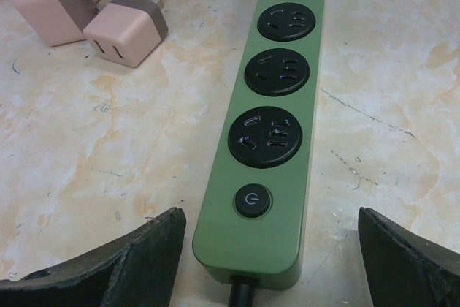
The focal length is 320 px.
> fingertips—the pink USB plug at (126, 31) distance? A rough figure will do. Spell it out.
seventeen centimetres
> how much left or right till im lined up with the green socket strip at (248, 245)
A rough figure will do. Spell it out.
left by one centimetre
